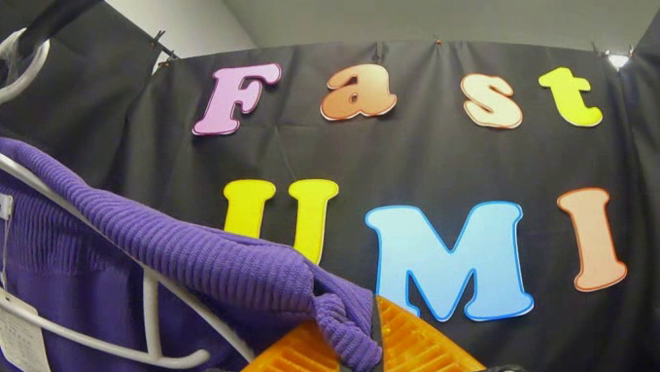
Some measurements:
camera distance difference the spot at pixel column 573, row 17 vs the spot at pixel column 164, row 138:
47 centimetres
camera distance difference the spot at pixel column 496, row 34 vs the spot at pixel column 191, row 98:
91 centimetres
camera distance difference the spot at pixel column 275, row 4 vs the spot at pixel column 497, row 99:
127 centimetres
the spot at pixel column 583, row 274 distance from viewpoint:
49 centimetres
